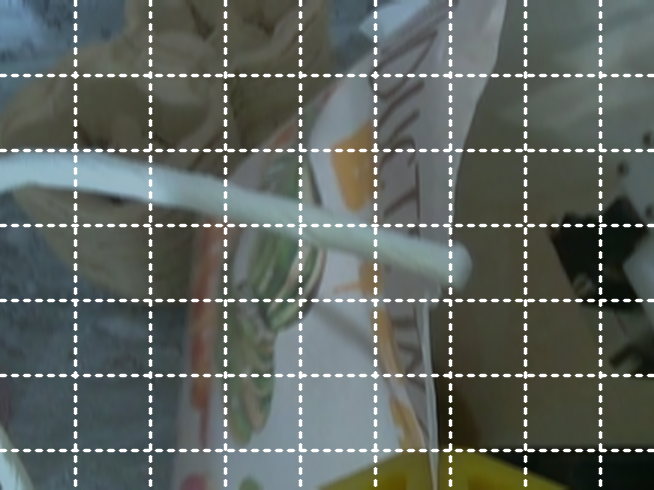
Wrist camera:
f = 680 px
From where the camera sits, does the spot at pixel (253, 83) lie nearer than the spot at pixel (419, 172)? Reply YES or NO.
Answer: NO
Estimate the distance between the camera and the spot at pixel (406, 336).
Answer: around 3.6 in
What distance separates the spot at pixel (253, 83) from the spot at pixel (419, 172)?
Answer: around 12.1 in
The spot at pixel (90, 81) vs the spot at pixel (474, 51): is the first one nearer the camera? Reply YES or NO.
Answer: NO
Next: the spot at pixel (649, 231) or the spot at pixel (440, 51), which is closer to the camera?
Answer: the spot at pixel (440, 51)
